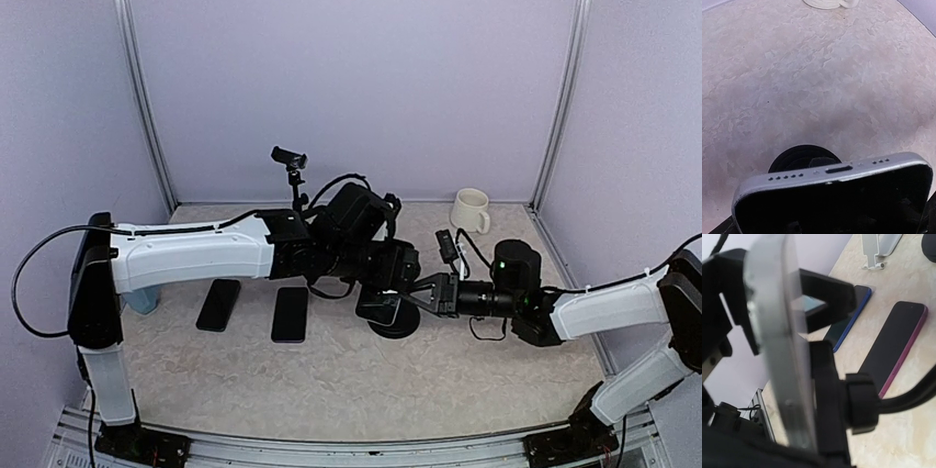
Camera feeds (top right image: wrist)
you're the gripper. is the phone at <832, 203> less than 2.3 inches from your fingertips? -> Yes
